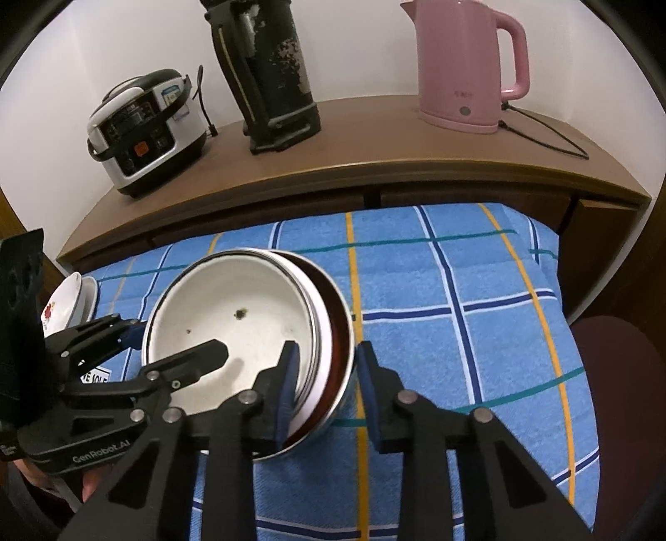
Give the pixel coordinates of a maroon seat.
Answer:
(616,366)

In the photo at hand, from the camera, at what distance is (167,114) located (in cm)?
27.6

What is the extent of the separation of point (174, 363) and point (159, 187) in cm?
38.1

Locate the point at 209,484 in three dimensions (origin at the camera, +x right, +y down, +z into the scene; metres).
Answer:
(-0.027, 0.047, 0.041)

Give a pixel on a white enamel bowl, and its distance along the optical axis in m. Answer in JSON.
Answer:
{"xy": [233, 321], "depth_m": 0.166}

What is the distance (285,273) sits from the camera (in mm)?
137

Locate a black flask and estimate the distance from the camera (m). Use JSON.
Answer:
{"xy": [275, 75], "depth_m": 0.239}

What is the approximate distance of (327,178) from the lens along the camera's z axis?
0.27 m

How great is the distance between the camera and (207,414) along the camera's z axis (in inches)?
2.80

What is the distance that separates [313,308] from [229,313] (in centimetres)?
7.6

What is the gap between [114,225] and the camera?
0.32m

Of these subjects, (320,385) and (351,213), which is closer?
(320,385)

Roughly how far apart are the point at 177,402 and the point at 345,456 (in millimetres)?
108

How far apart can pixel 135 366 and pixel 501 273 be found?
36.5 cm

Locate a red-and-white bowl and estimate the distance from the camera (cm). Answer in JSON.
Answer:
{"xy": [337, 333], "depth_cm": 11.9}

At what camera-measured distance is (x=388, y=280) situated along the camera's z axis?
208mm

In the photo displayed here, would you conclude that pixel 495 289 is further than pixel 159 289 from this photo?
No

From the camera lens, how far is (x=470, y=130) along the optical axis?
0.28 meters

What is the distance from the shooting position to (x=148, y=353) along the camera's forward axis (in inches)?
4.86

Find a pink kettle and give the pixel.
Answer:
(466, 63)

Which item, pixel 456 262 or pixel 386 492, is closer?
pixel 386 492

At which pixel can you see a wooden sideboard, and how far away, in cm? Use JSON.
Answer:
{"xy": [375, 150], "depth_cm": 27.2}

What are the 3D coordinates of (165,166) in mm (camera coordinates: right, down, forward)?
(-266, -195, 327)
